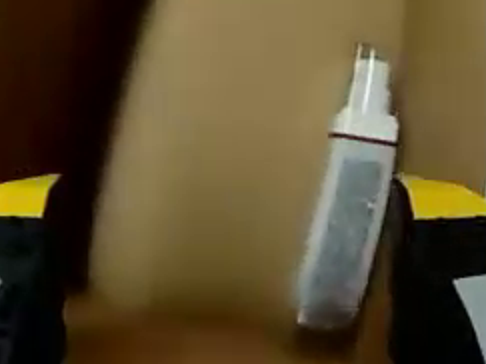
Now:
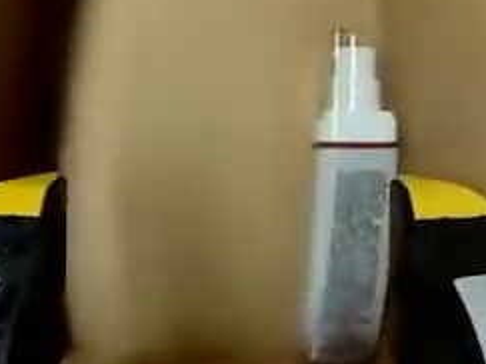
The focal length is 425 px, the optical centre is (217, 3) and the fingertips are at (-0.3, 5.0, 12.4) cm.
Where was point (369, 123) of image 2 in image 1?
[376, 123]
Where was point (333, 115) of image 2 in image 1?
[347, 112]
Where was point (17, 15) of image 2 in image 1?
[95, 5]
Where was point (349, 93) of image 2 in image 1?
[363, 96]
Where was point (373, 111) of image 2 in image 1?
[381, 114]
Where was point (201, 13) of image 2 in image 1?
[250, 19]
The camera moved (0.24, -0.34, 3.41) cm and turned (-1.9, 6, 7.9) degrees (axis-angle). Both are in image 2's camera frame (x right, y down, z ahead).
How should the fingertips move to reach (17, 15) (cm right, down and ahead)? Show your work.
Same point in image 1: (95, 5)
Lens distortion: too large to triangulate
Depth by eye ~ 14.9 cm
Right of the camera ~ -7.6 cm
Down from the camera ~ 0.4 cm
From the fingertips = (right, down, depth) - fingertips = (-7.6, 0.4, 14.9) - (-0.3, 5.0, 12.4) = (-7.3, -4.6, 2.5) cm
Between the fingers? no
